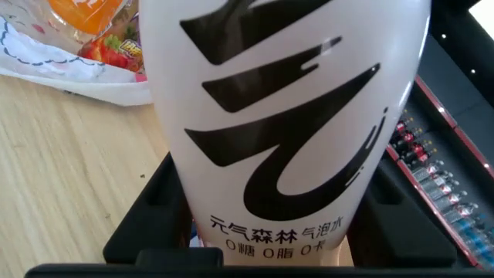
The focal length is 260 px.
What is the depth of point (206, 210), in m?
0.078
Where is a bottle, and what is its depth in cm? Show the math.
Pixel: (450, 200)
Edge pixels: (436, 206), (466, 192)
Size in the image = √((466 - 436)² + (206 - 192)²) = 33 px
Physical size ≈ 22.7 cm
Depth = focal length · physical size / size in the image = 260 · 22.7 / 33 = 178.8 cm
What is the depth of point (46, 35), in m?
0.279
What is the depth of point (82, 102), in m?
0.265
